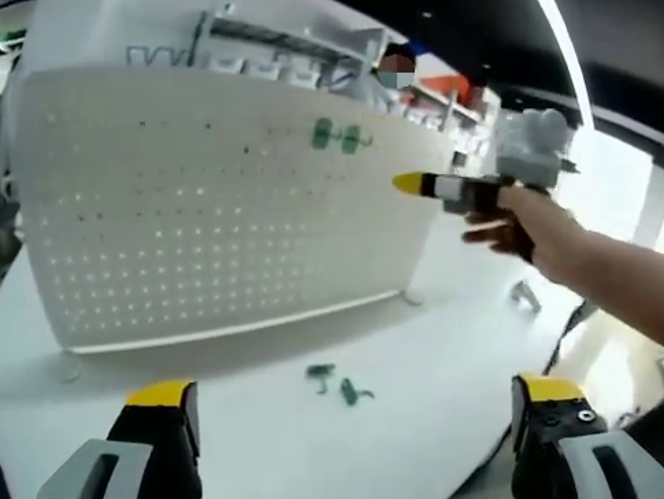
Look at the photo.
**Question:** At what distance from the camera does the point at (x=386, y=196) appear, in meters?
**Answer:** 0.498 m

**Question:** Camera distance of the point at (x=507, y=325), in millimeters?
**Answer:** 606 mm

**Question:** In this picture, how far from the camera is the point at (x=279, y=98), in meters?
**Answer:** 0.317 m

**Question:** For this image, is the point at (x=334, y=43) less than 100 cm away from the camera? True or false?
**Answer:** false

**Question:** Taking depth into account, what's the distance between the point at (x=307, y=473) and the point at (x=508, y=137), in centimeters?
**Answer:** 40.3 cm

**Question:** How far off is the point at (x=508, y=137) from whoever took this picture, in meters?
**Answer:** 0.220 m

